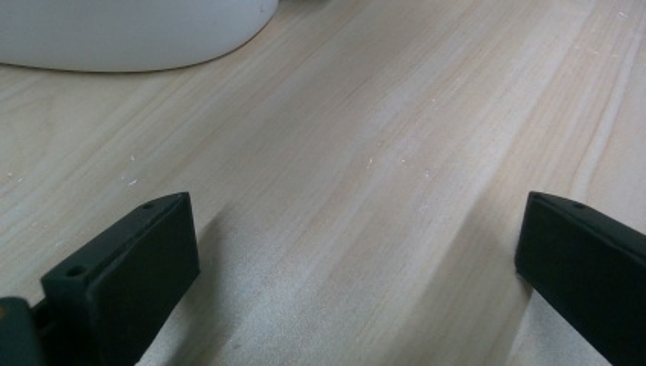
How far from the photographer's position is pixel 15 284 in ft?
0.30

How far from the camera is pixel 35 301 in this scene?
0.09 m

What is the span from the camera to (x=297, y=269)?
0.313 ft

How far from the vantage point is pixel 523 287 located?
0.305 feet

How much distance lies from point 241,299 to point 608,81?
15.7cm

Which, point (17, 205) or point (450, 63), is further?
point (450, 63)

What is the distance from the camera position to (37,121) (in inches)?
4.68

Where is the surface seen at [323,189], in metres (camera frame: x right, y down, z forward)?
(0.001, 0.002, 0.107)

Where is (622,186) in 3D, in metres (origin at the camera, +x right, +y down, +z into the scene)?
(0.099, 0.001, 0.107)

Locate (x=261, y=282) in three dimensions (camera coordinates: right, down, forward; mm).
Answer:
(-17, 29, 94)

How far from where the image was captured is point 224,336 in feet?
0.29

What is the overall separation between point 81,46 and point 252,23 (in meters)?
0.06

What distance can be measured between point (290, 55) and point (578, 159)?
0.11 meters

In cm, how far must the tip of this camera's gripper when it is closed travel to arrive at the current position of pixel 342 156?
1.6

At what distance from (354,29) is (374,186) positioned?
76 mm

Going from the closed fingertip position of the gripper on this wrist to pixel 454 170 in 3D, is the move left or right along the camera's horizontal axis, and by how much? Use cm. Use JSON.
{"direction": "right", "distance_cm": 3.4}

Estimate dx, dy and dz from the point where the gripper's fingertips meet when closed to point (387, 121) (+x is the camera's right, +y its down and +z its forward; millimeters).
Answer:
(13, -29, 7)

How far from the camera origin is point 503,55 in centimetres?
13.5

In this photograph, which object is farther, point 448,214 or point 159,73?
point 159,73

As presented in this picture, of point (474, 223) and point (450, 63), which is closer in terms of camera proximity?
point (474, 223)

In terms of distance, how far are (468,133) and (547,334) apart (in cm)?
6.6

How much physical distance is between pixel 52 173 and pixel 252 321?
8.4cm

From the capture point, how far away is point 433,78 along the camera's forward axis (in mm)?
129

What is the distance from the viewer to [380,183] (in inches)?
4.25

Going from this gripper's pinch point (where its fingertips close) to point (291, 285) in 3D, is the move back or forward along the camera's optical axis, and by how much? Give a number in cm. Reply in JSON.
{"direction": "back", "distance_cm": 1.9}
